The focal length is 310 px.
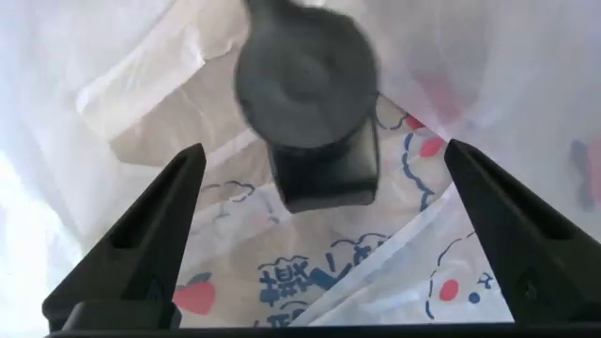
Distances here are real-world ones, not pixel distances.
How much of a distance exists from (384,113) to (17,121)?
0.721 feet

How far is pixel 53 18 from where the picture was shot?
0.19 metres

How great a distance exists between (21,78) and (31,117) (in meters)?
0.03

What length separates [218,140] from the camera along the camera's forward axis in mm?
177

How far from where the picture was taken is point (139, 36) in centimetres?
18.3

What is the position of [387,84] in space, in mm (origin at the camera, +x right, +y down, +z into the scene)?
(47, -44, 166)

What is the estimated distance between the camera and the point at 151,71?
0.18 metres

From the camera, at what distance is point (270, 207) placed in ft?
0.57

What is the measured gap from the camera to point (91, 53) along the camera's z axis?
7.28 inches

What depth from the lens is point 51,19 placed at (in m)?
0.19

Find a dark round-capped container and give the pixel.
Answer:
(324, 164)

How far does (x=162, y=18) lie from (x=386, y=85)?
0.14m

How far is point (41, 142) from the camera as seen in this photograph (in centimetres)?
18.3

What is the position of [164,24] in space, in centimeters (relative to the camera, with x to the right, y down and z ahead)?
(-8.1, -8.5, 18.2)
